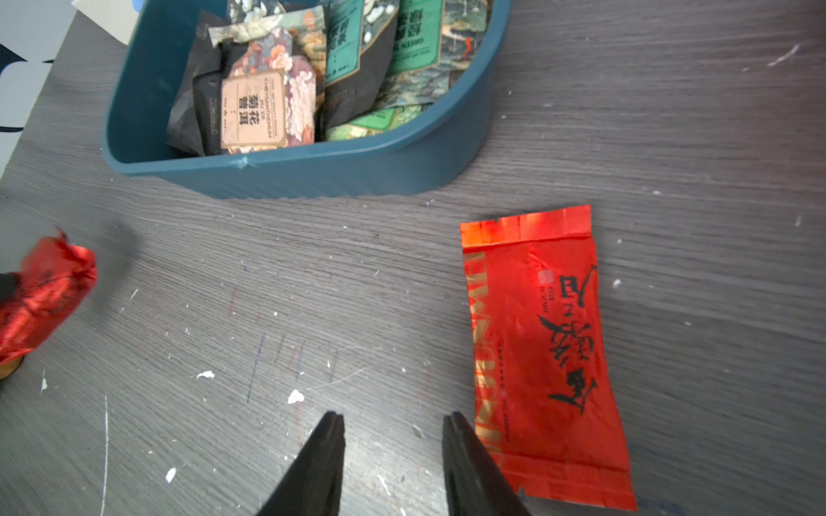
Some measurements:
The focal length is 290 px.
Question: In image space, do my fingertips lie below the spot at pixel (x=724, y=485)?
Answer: No.

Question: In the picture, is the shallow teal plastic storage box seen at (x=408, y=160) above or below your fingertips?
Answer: Above.

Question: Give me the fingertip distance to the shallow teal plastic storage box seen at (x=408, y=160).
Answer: Approx. 0.091m.

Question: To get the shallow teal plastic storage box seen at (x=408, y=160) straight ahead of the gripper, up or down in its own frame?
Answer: Up.

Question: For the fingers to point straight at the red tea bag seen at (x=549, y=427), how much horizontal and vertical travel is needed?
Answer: Right 0.058m, down 0.016m.

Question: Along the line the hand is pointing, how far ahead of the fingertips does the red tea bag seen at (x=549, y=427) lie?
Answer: Approx. 0.011m.

